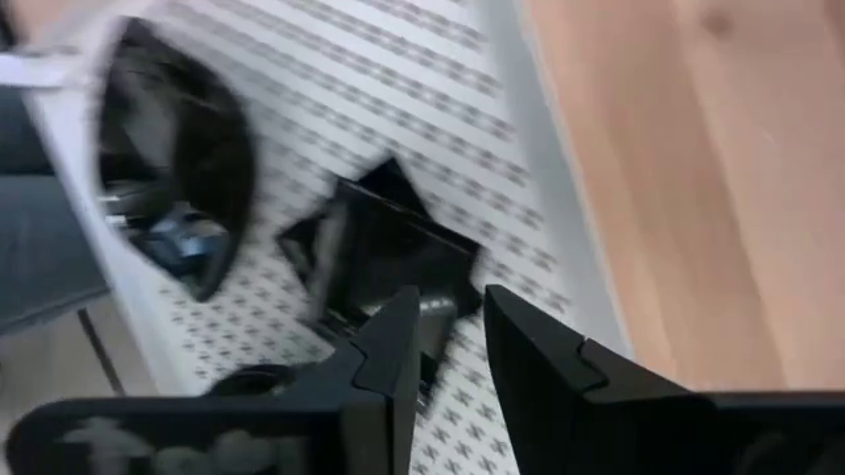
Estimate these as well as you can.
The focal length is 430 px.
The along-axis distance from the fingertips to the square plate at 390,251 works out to five centimetres.
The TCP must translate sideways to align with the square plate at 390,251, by two centimetres to the left.
